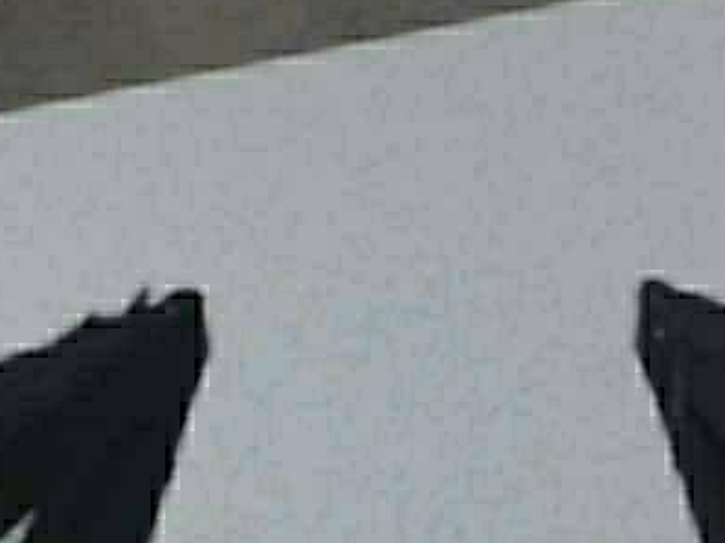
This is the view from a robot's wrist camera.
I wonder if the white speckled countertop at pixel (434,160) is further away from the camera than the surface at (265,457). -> yes
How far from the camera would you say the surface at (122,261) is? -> 60.4 centimetres
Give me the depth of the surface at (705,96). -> 58.9 centimetres
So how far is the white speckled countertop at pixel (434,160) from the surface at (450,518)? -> 20.2 centimetres
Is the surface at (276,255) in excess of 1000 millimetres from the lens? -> no
